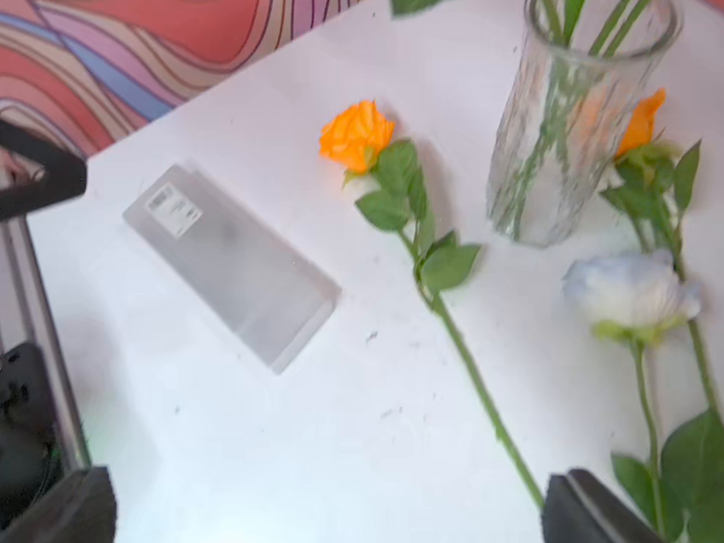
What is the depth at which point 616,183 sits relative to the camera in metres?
0.44

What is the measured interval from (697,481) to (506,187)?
0.714 feet

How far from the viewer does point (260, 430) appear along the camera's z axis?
395 millimetres

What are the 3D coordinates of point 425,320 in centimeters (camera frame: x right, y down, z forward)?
(5.0, 3.5, 41.5)

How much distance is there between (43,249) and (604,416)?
0.52 metres

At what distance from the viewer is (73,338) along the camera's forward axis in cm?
44.0

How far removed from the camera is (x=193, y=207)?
452mm

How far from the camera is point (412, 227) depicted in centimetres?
45.0

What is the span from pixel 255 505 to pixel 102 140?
1.427ft

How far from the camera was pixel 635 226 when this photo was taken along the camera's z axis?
426 mm

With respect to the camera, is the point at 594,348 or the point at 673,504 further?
the point at 594,348

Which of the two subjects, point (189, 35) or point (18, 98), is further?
point (189, 35)

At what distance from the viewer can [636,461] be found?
358mm

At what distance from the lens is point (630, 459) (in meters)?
0.36

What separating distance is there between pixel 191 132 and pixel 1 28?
7.54 inches

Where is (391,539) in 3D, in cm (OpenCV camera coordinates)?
(1.8, 16.9, 36.0)

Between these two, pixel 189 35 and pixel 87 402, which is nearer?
pixel 87 402
